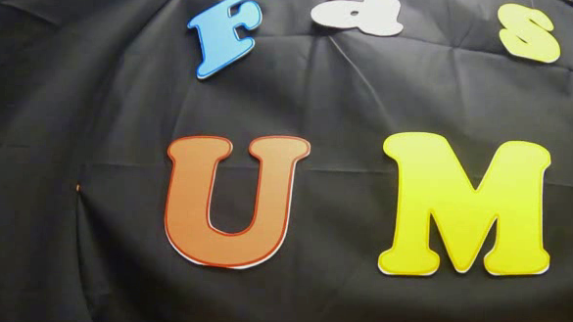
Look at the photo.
Prompt: Need depth of point (148, 174) from the camera.
Response: 73.8 centimetres.

Prompt: how far away is point (249, 9) from the camera in this shot
Response: 84.1 centimetres.

Prompt: Note to self: check how much farther point (335, 48) is from the camera than point (405, 320).
Response: 24.2 centimetres.

Prompt: From the camera's point of view, is point (131, 250) more than 150 centimetres away?
Response: No.

Prompt: I want to know how far point (369, 221) is from the camera.
Response: 57.7 centimetres.

Prompt: Report the depth value at point (181, 314).
Response: 62.3 centimetres.

Prompt: Please estimate how far point (369, 221) lies from point (181, 314).
Response: 49.6 centimetres.

